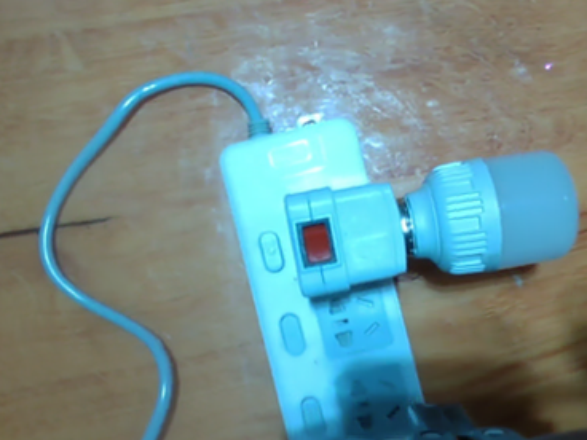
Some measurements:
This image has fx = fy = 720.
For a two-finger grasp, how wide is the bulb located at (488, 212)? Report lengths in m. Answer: about 0.046 metres
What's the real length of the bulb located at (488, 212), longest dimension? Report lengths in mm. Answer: about 71 millimetres
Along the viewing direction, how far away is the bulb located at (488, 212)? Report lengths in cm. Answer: about 29.0 centimetres
